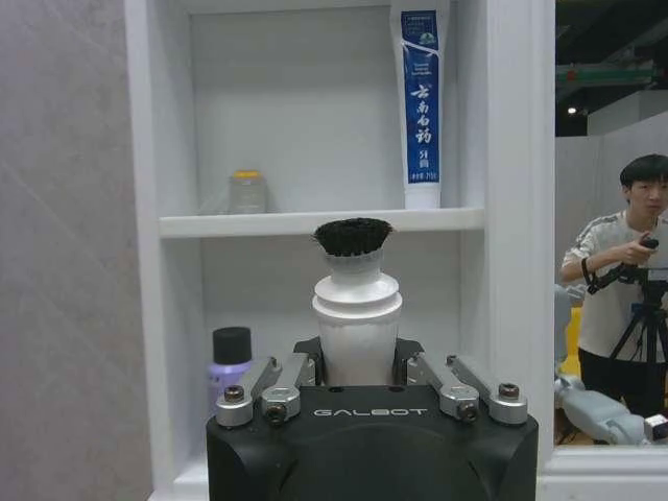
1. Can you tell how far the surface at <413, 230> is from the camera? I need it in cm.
The camera is separated from the surface at <413, 230> by 32.6 centimetres.
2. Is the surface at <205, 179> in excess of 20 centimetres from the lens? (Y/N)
Y
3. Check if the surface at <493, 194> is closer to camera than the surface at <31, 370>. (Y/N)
Y
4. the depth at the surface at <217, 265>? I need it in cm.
Looking through the camera, the surface at <217, 265> is about 42.7 centimetres away.
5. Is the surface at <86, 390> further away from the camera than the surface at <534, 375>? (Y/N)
Y
